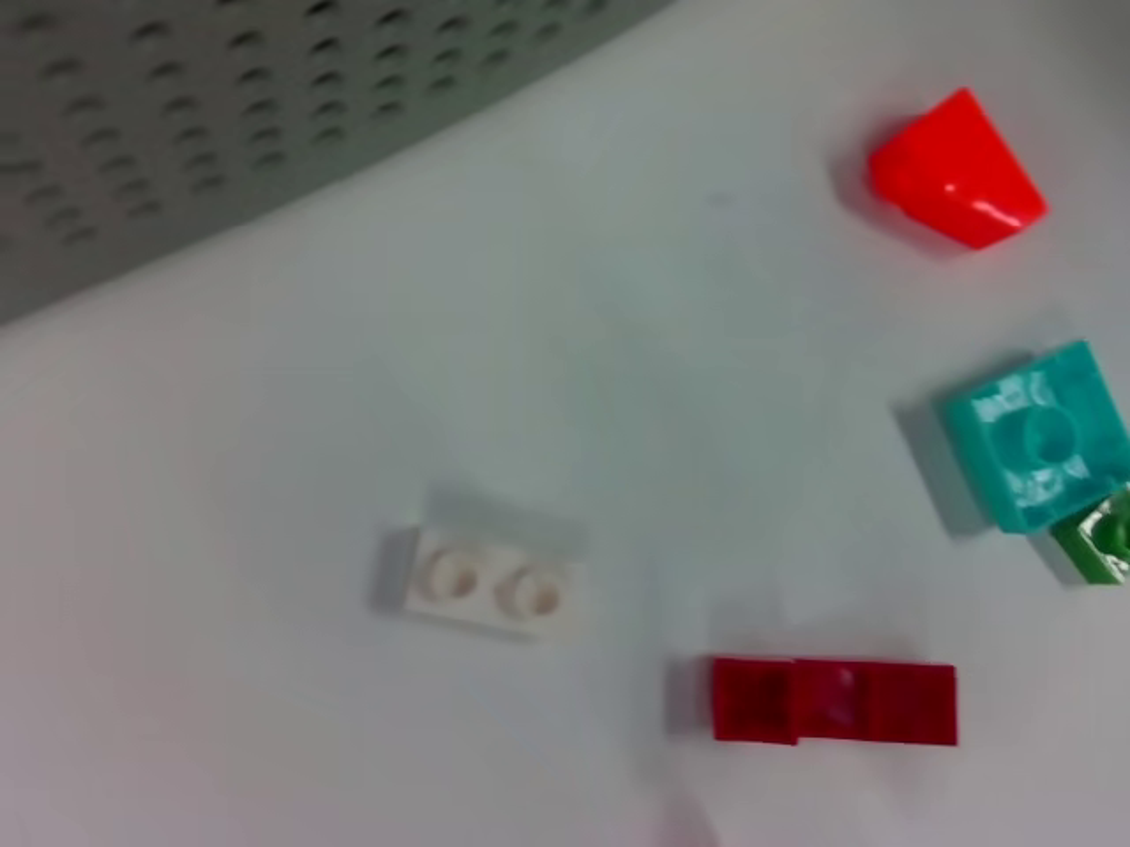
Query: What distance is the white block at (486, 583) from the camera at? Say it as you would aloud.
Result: eight inches
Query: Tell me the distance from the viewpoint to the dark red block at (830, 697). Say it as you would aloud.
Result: eight inches
